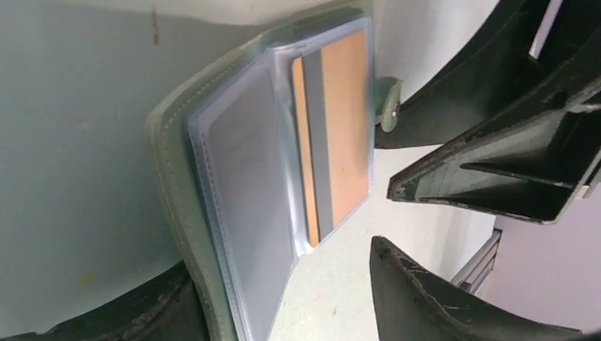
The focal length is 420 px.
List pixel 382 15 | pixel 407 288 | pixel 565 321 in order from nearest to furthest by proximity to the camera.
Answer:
pixel 407 288, pixel 382 15, pixel 565 321

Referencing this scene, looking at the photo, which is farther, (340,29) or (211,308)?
(340,29)

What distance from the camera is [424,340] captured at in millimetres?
81

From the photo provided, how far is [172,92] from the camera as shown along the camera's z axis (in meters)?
0.126

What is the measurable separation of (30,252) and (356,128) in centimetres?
14.1

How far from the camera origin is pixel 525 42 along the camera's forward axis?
212mm

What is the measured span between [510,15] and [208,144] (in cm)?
17.1

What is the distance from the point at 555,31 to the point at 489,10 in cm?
19.2

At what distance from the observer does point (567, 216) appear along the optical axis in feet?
2.188

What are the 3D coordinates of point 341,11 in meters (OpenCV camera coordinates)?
(0.018, -0.071, 0.189)

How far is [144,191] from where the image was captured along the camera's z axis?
0.126 meters

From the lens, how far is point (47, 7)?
0.096 meters

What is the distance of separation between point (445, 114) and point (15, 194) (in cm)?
20.5

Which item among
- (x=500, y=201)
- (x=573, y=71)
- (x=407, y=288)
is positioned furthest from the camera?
(x=500, y=201)

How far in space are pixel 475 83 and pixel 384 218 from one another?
10.6 cm

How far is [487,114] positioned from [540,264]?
589 mm

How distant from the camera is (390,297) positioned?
0.112 metres

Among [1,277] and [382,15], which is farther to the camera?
[382,15]

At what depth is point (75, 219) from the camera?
11.1 centimetres

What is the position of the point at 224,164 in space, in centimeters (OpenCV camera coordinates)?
(-2.2, -0.2, 12.1)

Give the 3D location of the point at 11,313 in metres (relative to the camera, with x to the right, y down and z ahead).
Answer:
(-0.073, 0.036, 0.102)

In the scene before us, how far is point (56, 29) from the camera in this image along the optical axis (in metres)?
0.098

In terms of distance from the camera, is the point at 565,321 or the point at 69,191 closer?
the point at 69,191
